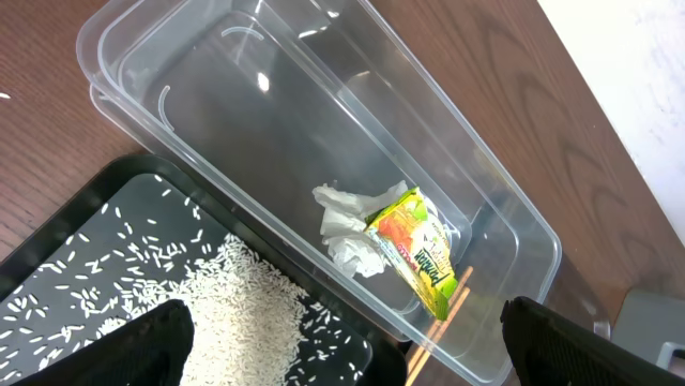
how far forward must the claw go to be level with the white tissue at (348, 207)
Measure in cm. About 17.4 centimetres.
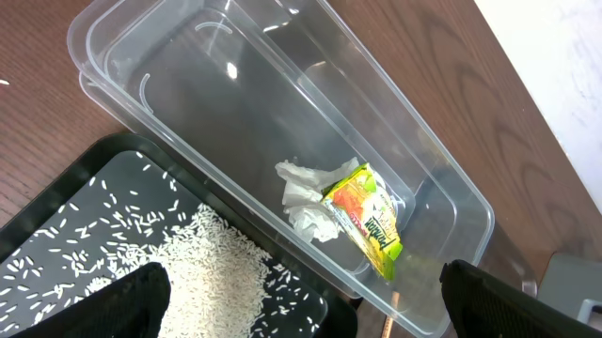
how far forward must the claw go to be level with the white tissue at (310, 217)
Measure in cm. About 14.7 centimetres.
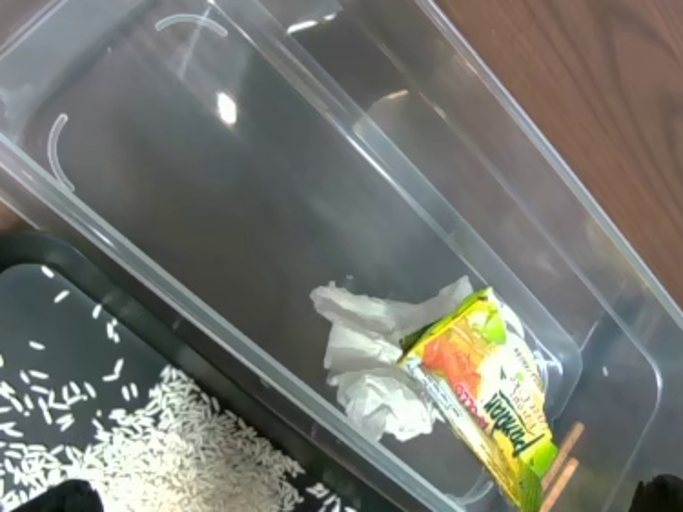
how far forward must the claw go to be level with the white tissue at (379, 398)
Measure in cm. About 14.6 centimetres.
